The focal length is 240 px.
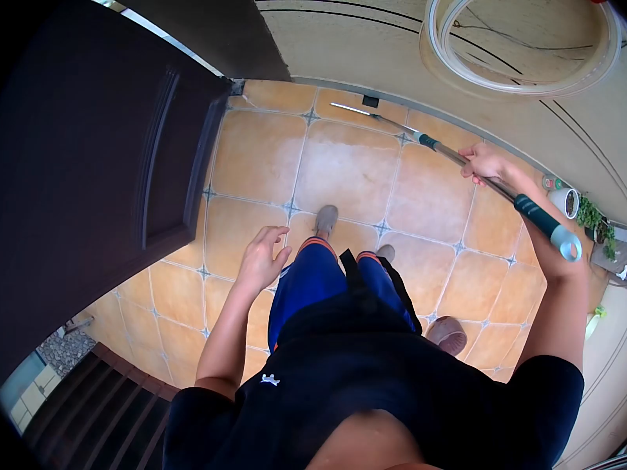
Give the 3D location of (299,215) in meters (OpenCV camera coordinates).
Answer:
(-0.075, -0.104, 1.279)

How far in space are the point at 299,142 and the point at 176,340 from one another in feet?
5.586

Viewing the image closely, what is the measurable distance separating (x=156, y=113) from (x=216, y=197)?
2.222 ft

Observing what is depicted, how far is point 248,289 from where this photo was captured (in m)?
0.378

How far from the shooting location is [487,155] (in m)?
0.315

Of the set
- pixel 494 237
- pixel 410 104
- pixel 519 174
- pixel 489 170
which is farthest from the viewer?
pixel 494 237

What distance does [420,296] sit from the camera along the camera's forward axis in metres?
1.295

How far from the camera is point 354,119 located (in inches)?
43.80

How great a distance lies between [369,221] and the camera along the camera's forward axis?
124.3 cm

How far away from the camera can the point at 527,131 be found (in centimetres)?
69.7

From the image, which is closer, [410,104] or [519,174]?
[519,174]

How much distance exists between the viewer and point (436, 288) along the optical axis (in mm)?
1309

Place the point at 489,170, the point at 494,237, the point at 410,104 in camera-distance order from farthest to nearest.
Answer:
the point at 494,237
the point at 410,104
the point at 489,170

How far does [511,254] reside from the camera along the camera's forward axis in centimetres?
119.3

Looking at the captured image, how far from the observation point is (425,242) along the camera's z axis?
4.067 feet

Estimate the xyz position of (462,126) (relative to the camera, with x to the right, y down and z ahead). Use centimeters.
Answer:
(78.5, -60.1, 101.4)

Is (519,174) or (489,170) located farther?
(489,170)

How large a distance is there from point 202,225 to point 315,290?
1098 mm

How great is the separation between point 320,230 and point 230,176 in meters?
0.592

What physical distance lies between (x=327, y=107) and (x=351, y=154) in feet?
0.931

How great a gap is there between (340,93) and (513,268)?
1.556 metres

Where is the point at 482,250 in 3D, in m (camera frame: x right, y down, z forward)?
(1.029, 0.089, 1.203)

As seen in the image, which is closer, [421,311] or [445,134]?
[445,134]
